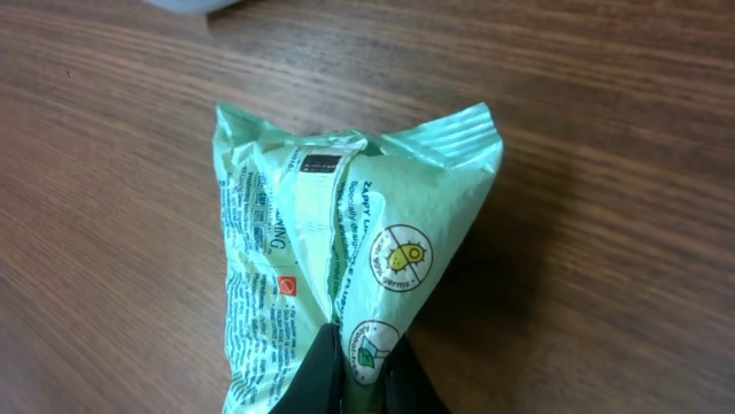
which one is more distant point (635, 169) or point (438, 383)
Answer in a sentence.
That would be point (438, 383).
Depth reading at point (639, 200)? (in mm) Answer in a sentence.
Point (639, 200) sits about 83 millimetres away.
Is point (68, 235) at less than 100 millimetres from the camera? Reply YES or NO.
NO
